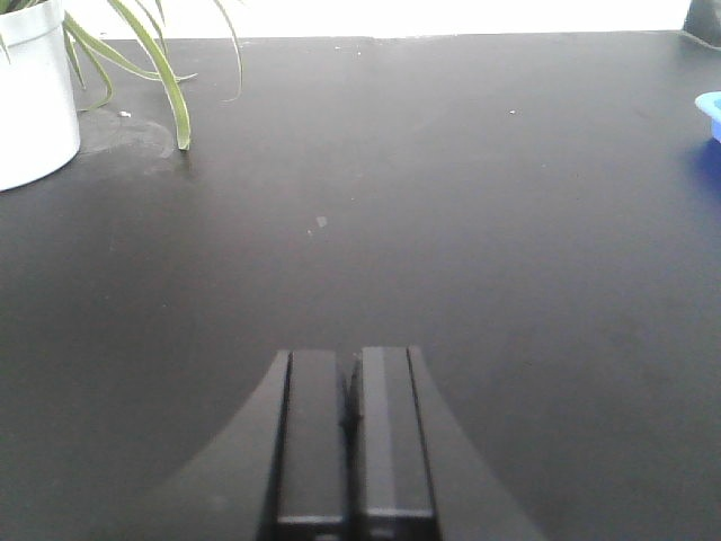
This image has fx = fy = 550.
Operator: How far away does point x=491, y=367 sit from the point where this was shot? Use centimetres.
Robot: 29.3
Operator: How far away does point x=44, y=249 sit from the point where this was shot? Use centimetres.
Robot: 38.2
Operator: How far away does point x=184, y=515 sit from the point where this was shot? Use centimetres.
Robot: 7.2
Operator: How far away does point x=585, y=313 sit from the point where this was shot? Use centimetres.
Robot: 32.5
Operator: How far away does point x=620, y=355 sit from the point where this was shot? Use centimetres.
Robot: 29.8
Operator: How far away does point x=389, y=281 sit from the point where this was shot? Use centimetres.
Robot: 35.1
